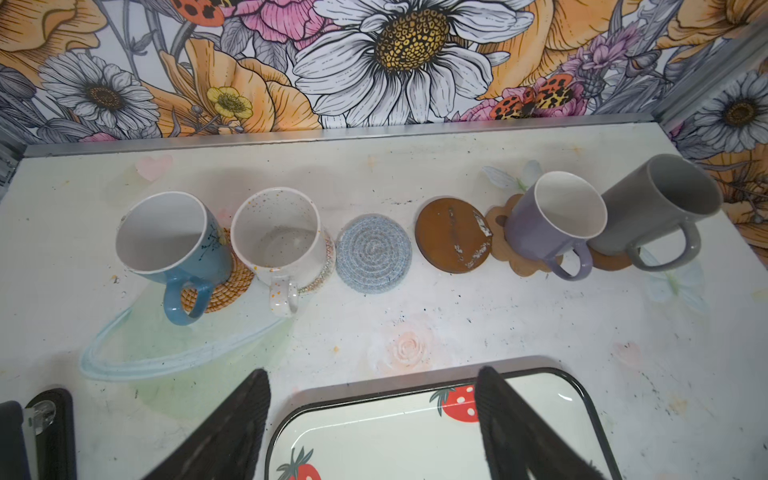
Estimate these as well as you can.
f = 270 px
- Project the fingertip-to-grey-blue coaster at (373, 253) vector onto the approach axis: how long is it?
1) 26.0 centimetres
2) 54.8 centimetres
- 1
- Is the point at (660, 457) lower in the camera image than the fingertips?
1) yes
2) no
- 1
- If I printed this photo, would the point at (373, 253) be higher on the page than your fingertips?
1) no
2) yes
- 2
